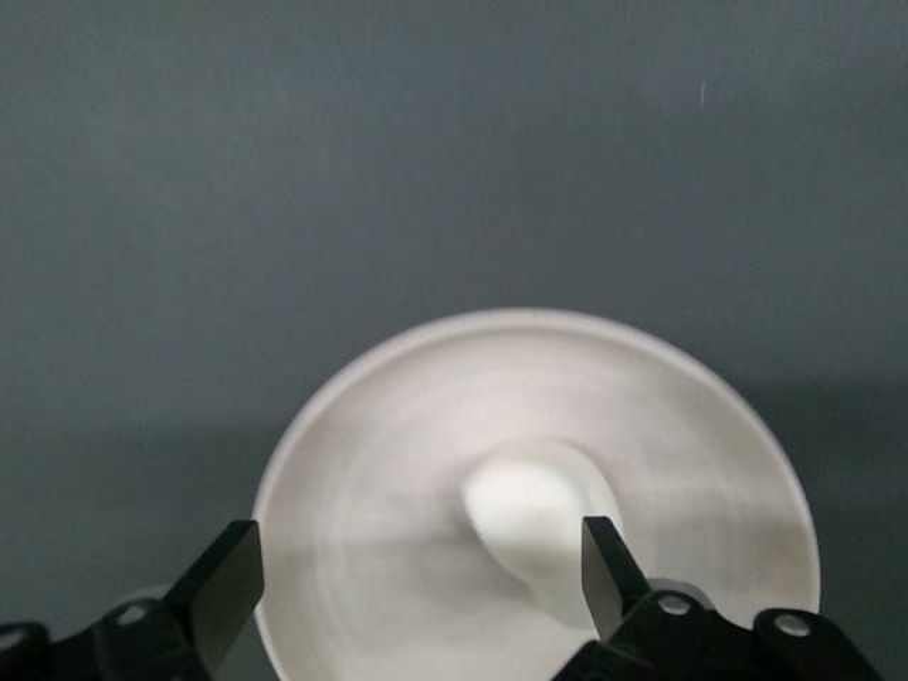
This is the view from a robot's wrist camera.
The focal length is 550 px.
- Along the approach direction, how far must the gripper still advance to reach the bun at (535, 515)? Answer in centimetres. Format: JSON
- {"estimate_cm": 4.8}
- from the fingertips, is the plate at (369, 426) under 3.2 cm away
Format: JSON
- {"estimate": false}
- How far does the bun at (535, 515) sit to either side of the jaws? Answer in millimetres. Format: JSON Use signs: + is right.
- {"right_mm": 40}
